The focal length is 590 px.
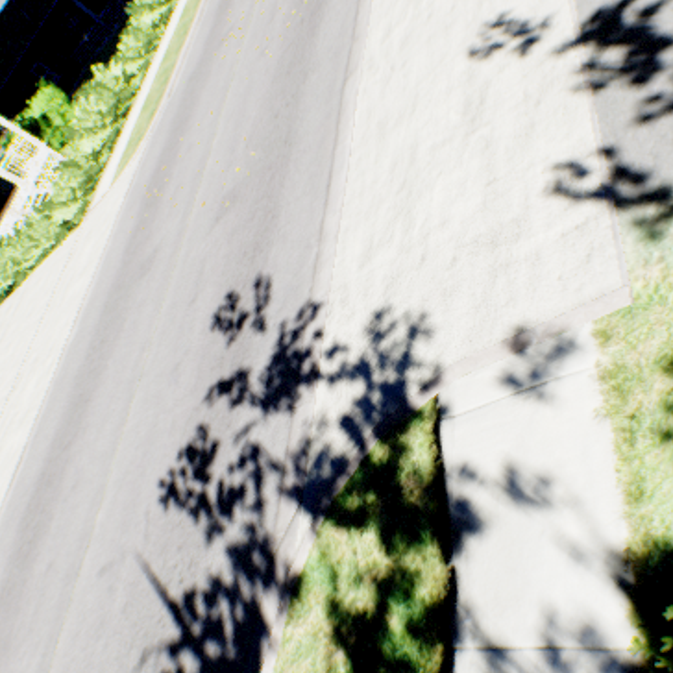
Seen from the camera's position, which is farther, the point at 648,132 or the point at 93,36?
the point at 93,36

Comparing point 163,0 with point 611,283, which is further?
point 163,0

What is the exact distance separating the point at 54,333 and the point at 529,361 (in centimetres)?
1405

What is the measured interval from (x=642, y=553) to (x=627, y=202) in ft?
8.58

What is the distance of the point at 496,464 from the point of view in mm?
4131

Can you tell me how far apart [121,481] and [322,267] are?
14.7ft

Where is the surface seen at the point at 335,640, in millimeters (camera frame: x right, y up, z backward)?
(16, -2325, -4534)

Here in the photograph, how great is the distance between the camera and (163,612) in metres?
6.61

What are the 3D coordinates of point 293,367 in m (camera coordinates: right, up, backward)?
(-0.46, -0.34, -6.81)

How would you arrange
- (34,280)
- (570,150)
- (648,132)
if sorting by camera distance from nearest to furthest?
(648,132)
(570,150)
(34,280)

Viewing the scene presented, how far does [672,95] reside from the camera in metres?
4.49

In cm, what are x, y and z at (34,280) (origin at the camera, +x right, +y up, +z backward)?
(-1028, 195, -2157)

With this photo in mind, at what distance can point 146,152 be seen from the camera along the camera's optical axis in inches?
689

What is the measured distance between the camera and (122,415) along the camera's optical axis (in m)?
10.0

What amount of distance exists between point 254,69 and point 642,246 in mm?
11342

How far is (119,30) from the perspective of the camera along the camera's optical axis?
131ft

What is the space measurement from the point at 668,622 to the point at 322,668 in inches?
104

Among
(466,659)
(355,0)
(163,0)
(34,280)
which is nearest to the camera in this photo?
(466,659)

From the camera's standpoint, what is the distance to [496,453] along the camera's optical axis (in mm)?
4173

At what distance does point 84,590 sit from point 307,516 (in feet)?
14.7

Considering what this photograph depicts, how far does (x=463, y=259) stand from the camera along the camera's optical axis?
5408 millimetres

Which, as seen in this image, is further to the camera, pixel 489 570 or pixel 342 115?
pixel 342 115

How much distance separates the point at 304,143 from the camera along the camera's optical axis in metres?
9.47
